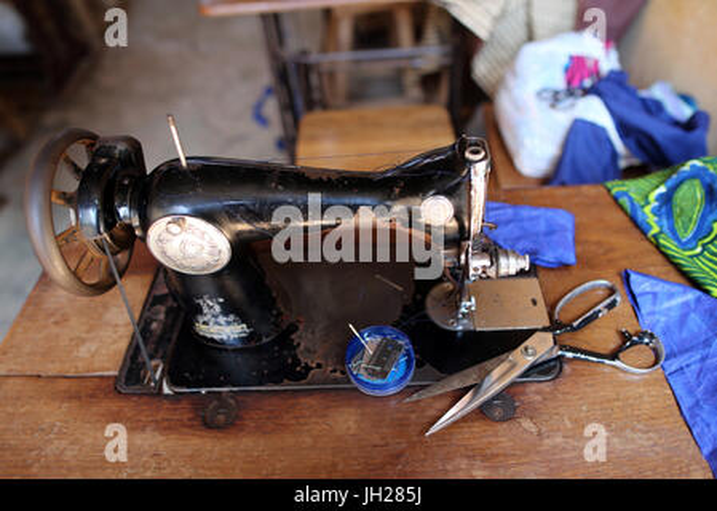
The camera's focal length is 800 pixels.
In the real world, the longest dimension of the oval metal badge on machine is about 2.8 inches.
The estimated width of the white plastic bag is 7.6 inches.
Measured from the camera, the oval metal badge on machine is 25.9 inches away.
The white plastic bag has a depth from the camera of 40.0 inches.
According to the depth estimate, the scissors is 26.5 inches from the camera.
